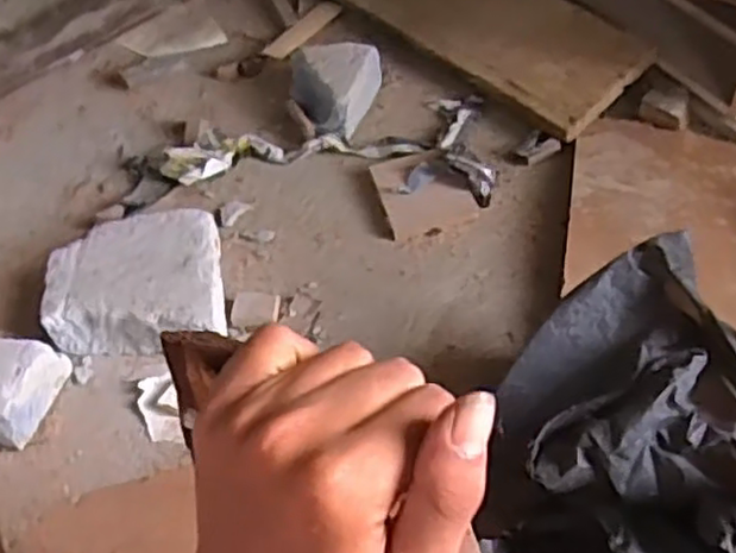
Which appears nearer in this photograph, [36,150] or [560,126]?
[560,126]

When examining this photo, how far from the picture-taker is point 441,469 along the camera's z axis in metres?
0.23

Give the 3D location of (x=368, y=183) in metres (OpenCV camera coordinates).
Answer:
(0.001, -0.120, 1.098)

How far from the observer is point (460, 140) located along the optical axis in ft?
3.73

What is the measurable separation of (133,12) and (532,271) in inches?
32.18

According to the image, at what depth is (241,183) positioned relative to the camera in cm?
113.3

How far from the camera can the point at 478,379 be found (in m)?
0.90

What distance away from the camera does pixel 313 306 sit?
3.170ft

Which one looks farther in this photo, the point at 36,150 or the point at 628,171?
the point at 36,150

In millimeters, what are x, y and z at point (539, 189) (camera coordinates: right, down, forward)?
(225, -112, 1079)

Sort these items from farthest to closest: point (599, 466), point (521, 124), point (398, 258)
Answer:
point (521, 124)
point (398, 258)
point (599, 466)

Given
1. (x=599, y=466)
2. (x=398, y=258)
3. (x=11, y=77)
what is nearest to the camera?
(x=599, y=466)

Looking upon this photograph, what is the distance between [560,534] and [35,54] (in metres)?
1.11

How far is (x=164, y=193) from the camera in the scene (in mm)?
1103

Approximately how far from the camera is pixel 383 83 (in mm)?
1248

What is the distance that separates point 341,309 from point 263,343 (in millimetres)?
698

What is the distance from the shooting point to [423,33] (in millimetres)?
1259

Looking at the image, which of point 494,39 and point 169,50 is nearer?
point 494,39

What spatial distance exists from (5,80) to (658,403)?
1100 millimetres

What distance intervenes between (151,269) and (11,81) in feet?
1.75

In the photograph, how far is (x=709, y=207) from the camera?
1.00 meters

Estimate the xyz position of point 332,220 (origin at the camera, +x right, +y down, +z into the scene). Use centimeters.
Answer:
(-4.5, -7.1, 108.4)

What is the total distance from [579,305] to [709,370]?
0.14 m
